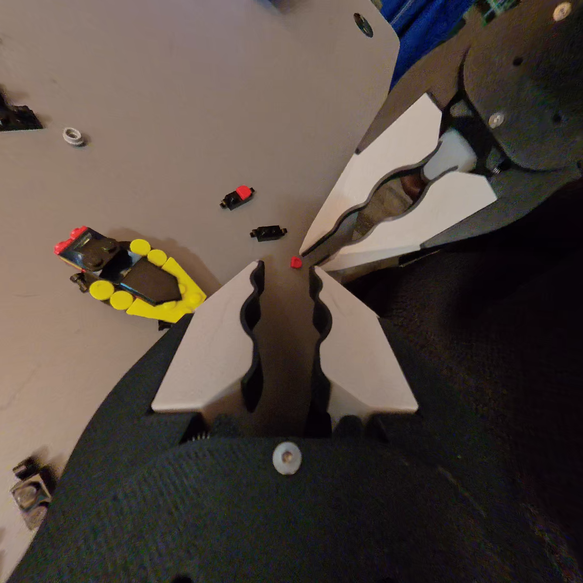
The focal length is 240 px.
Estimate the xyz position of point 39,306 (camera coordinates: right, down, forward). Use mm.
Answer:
(-107, 7, 104)

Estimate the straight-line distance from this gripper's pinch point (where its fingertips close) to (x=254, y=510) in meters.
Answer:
0.122

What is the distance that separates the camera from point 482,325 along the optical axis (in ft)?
0.536

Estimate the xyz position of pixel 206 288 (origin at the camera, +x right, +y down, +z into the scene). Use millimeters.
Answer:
(-49, -2, 140)

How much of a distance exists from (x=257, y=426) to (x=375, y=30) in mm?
494

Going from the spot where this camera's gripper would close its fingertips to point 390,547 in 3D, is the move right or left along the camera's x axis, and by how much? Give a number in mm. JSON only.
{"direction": "right", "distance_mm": 16}

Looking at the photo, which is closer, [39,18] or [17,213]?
[17,213]

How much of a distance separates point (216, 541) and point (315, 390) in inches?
4.45

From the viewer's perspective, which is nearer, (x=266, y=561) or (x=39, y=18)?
(x=266, y=561)

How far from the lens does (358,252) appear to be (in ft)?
0.465

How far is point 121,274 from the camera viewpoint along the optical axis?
105mm

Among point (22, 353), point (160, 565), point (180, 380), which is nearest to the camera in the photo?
point (160, 565)

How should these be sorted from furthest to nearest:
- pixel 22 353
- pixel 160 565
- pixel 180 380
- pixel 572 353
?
pixel 572 353 > pixel 22 353 > pixel 180 380 > pixel 160 565

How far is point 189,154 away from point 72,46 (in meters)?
0.077

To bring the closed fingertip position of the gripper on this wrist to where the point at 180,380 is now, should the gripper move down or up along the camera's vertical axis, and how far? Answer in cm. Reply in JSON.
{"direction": "down", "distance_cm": 4.0}

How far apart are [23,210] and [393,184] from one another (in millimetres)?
1002

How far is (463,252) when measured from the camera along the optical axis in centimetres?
22.2

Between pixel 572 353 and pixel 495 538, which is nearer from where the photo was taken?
pixel 495 538

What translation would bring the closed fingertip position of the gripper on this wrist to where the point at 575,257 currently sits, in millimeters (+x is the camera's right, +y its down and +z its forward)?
(193, -8, 14)

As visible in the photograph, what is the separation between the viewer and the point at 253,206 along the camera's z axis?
0.557 ft

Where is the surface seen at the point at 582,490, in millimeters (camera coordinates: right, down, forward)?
(121, 83, 102)

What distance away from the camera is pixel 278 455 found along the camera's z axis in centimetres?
5.1

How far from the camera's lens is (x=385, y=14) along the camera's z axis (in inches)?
42.90

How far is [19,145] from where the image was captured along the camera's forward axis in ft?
0.372

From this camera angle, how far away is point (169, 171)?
14.6cm

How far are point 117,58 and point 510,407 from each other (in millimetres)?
299

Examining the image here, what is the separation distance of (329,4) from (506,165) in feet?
1.084
